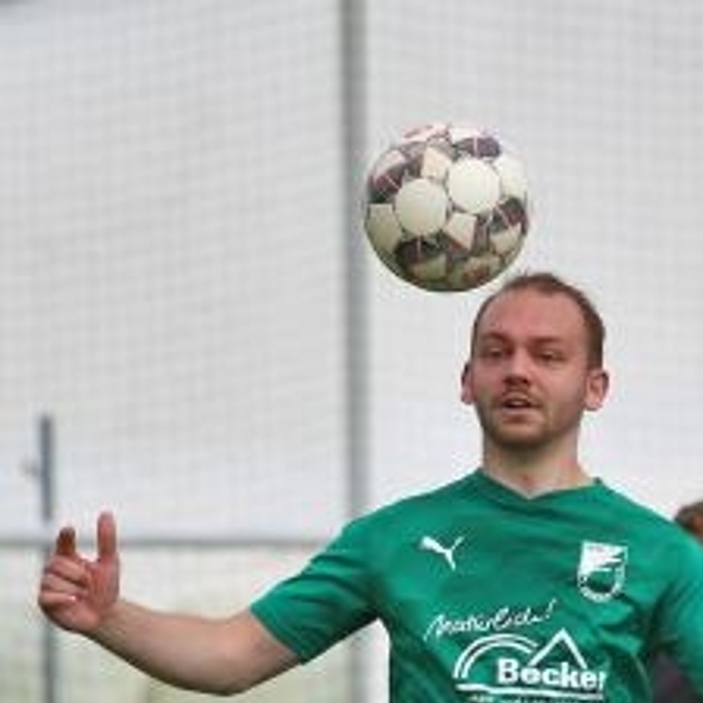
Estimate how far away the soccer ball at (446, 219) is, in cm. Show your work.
Endpoints: (446, 123), (446, 294)
Real span ≈ 29.7 cm
Span in the image = 294 - 123 = 171 px
Focal length ≈ 8390 px
Depth = focal length * real span / span in the image = 8390 * 29.7 / 171 = 1457.2 cm
